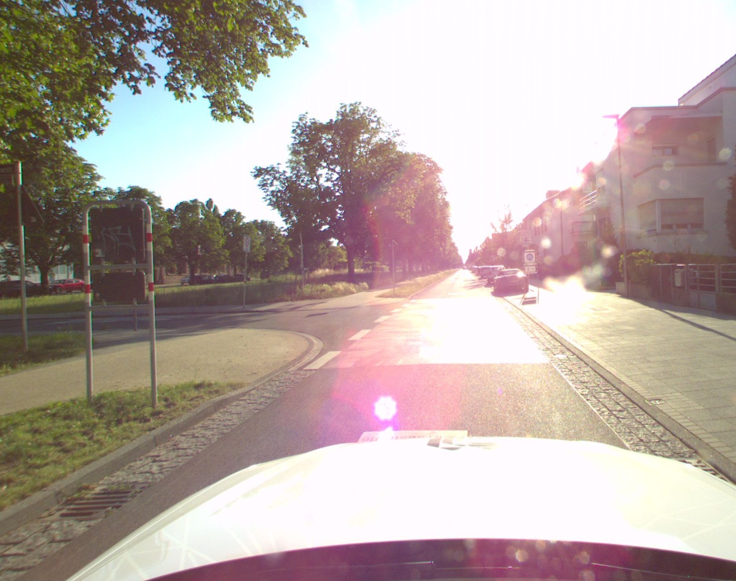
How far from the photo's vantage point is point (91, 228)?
6004 mm

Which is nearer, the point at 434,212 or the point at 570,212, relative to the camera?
the point at 570,212

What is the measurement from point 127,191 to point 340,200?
3008 centimetres

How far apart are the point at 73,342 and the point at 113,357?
229 cm

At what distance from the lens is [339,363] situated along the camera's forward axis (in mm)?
7893

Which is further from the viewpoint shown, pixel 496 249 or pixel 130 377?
pixel 496 249

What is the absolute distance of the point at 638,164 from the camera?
2145 centimetres

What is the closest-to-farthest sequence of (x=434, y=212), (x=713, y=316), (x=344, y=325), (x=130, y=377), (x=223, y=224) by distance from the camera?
(x=130, y=377), (x=713, y=316), (x=344, y=325), (x=434, y=212), (x=223, y=224)

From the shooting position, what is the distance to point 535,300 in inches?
691

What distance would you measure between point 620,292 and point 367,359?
44.7 feet

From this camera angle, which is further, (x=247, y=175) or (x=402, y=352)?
(x=247, y=175)

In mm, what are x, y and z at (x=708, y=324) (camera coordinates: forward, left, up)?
(8275, -7106, -731)

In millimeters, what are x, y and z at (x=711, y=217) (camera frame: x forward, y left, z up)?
(18678, -16442, 3433)

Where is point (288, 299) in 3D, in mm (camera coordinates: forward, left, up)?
(22502, 3519, -379)

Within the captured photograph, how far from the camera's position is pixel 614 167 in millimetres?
24738

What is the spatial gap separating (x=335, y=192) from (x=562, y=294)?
1982cm

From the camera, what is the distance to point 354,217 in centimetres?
3616

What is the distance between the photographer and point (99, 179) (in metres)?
44.5

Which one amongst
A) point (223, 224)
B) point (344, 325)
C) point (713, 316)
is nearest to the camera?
point (713, 316)

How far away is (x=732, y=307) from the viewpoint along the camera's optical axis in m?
9.32

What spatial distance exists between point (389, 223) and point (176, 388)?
157 ft

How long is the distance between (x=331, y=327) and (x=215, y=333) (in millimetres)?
2881

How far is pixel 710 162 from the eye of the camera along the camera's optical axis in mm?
18515
